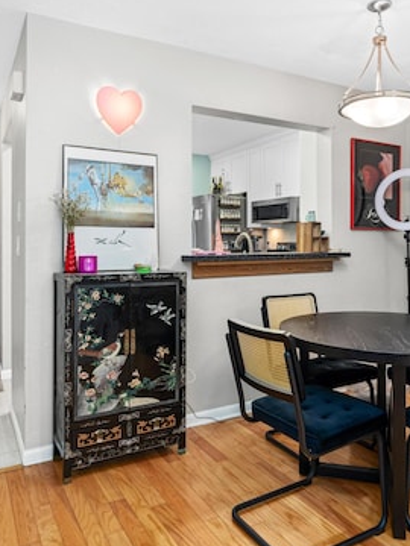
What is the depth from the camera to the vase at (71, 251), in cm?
256.8
